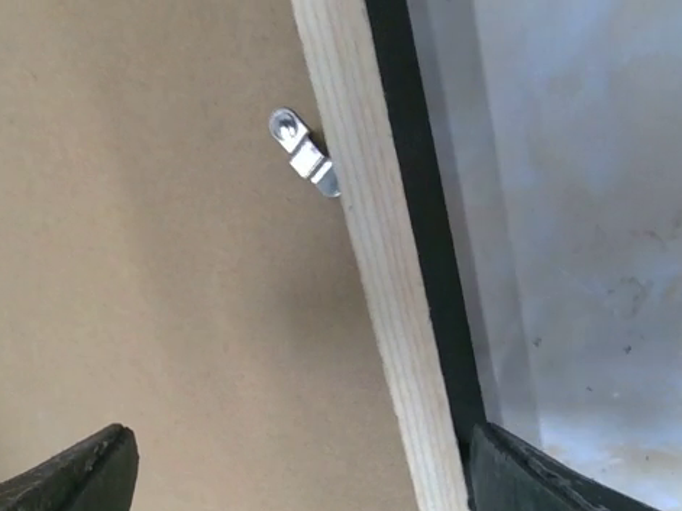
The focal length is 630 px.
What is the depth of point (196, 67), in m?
0.16
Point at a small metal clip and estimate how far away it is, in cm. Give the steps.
Pixel: (312, 164)
Opposite edges: (275, 110), (334, 197)
Apparent size = √((334 - 275)² + (197 - 110)²) = 105 px
Actual size ≈ 2.5 cm
Depth = focal length · actual size / apparent size = 630 · 2.5 / 105 = 15.0 cm
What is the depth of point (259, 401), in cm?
19.6
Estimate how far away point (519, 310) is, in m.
0.15
